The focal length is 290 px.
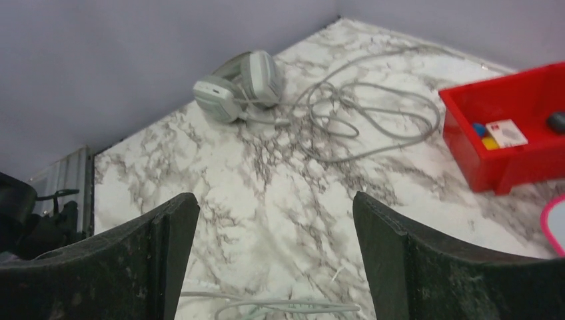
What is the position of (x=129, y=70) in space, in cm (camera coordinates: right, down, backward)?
(-34.9, -20.6, -64.7)

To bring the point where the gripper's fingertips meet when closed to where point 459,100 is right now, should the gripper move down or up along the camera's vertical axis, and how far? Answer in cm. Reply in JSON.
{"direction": "up", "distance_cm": 9.7}

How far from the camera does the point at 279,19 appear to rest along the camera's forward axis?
2.436ft

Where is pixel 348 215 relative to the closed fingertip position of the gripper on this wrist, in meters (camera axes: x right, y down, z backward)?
(0.088, 0.050, -0.225)

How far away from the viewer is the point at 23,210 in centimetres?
41.5

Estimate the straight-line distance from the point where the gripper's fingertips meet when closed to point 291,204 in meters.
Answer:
0.27

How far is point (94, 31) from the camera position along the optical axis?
0.58 meters

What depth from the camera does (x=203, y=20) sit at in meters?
0.66

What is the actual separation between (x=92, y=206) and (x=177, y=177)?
17.2cm

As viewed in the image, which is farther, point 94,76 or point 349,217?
point 94,76

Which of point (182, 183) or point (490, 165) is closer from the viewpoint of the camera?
point (490, 165)

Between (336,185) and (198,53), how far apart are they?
499 millimetres

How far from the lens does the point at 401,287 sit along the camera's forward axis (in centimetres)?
8.7

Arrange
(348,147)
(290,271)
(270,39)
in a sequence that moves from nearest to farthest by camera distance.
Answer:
(290,271) → (348,147) → (270,39)

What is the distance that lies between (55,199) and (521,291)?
73.2cm

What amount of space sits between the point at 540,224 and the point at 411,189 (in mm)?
130

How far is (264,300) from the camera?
0.33 metres

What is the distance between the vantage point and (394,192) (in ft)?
1.23

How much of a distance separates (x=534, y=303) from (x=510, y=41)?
55.3 centimetres

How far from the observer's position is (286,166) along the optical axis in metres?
0.46

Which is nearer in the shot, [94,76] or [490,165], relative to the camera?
[490,165]

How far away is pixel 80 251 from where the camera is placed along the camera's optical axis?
74mm

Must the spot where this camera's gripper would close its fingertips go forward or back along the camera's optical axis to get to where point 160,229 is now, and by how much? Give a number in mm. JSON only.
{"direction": "back", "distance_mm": 44}

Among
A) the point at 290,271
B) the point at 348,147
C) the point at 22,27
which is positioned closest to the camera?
the point at 290,271

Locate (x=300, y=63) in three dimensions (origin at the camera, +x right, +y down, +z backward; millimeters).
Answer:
(37, -228, -667)

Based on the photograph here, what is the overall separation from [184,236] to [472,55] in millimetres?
582

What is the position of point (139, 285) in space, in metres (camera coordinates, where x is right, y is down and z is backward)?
(-0.046, 0.039, -0.090)
